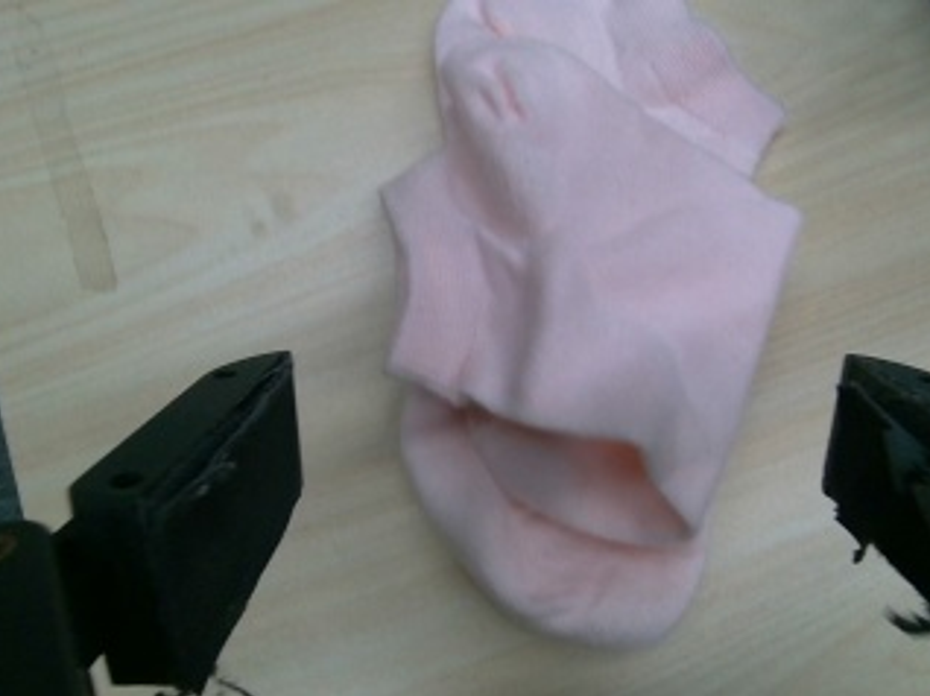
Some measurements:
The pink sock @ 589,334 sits 13.5 cm from the camera.
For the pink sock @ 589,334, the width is 8.0 cm.
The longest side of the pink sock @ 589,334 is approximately 12.1 cm.
